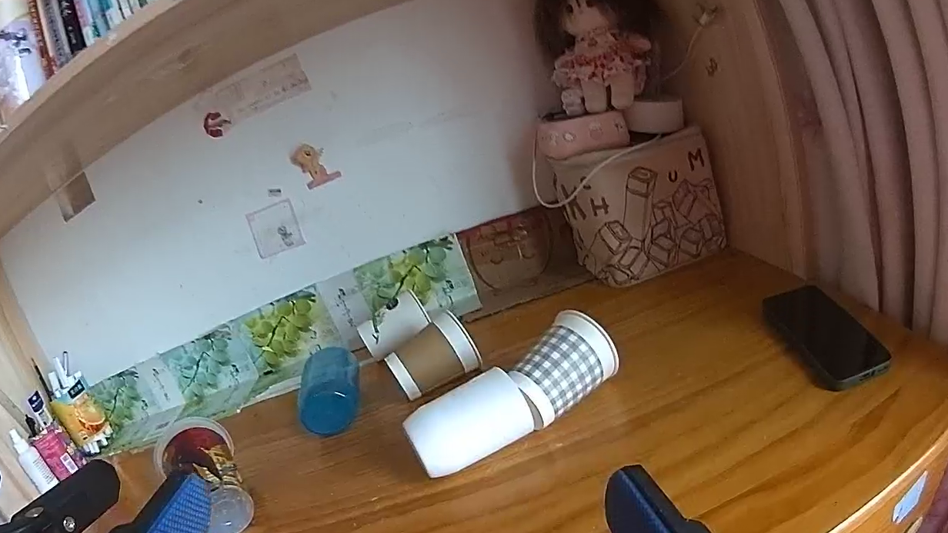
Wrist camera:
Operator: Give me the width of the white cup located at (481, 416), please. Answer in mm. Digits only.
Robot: 56
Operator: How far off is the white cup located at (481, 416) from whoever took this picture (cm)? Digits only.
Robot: 35
